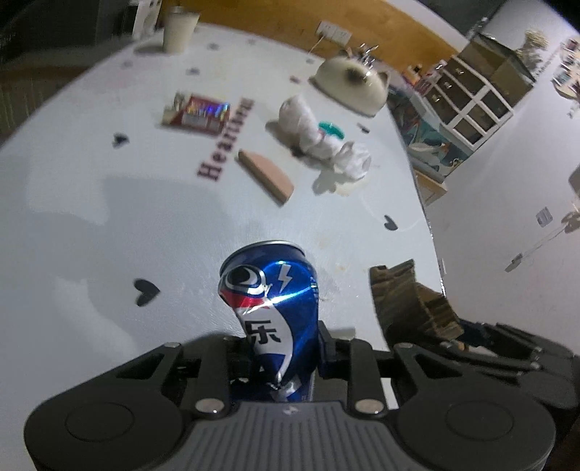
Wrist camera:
viewer distance to the can at x=270, y=304 - 0.110 metres
farther one between the spot at pixel x=407, y=245 and the spot at pixel x=146, y=168 - the spot at pixel x=407, y=245
the spot at pixel x=108, y=273 or the spot at pixel x=289, y=81 in front - the spot at pixel x=108, y=273
the spot at pixel x=146, y=168 to the can at x=270, y=304 straight line - 0.262 metres
more distant: the spot at pixel x=273, y=97 or the spot at pixel x=262, y=62 - the spot at pixel x=262, y=62
the spot at pixel x=314, y=40 depth (from camera) - 1.034 metres
